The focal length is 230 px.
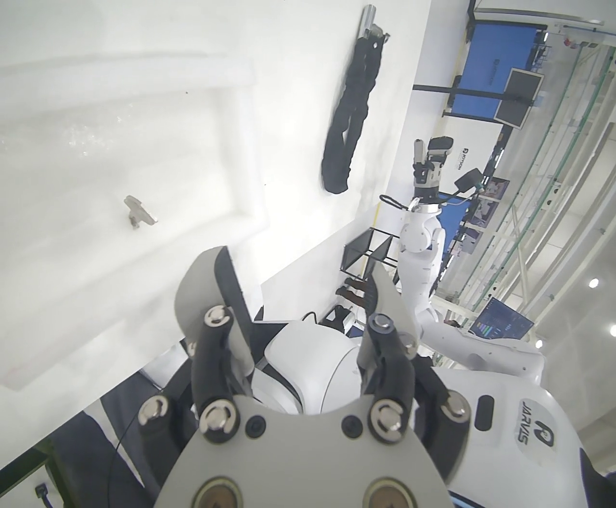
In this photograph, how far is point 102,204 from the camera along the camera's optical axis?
16.4 cm

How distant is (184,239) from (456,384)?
1.684ft

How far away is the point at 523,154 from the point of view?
3.82 meters

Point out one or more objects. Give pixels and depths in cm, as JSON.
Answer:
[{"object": "key", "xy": [139, 214], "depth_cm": 17.2}]

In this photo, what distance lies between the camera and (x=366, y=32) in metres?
0.33

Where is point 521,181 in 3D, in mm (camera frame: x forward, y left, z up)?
(3996, -4013, 1529)

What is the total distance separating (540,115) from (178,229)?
18.767 feet

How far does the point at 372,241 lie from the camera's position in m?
3.37

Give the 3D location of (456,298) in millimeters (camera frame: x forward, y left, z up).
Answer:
(5300, -3572, -828)

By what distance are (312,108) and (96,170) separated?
28.0 centimetres

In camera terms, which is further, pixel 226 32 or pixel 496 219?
pixel 496 219

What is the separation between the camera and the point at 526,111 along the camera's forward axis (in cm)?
163.7

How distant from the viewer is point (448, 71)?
297.0 cm

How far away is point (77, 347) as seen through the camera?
16.8 centimetres

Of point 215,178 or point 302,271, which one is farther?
point 302,271

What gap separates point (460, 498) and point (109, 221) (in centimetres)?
50.3

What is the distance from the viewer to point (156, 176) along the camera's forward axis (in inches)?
7.38

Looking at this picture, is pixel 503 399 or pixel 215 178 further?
pixel 503 399
